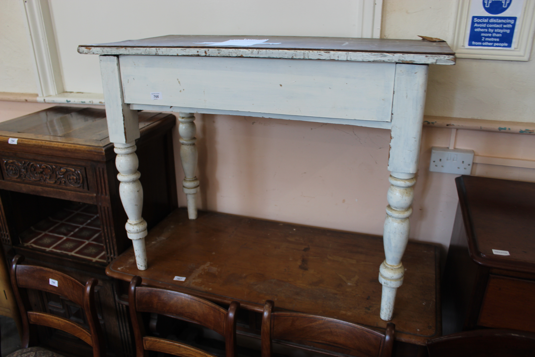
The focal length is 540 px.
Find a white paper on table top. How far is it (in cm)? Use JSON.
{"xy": [239, 43], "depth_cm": 164.5}
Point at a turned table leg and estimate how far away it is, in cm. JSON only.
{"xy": [402, 176], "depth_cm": 148.4}
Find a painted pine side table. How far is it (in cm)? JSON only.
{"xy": [273, 94], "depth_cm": 152.3}
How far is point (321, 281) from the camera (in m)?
1.86
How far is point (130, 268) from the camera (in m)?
1.95
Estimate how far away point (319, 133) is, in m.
2.09
